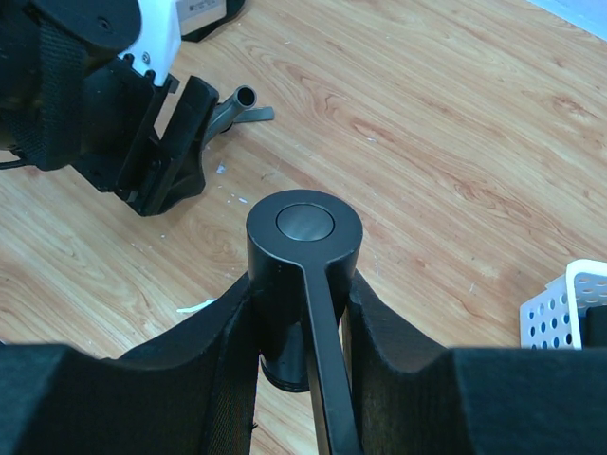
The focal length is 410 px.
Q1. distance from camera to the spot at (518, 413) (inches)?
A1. 1.2 in

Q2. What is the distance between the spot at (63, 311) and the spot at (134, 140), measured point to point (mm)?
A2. 171 mm

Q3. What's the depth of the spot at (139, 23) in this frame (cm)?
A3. 17.4 cm

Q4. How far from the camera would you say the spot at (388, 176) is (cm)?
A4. 41.4 cm

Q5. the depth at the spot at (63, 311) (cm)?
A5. 33.8 cm

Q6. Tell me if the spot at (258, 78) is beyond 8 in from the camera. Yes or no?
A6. Yes

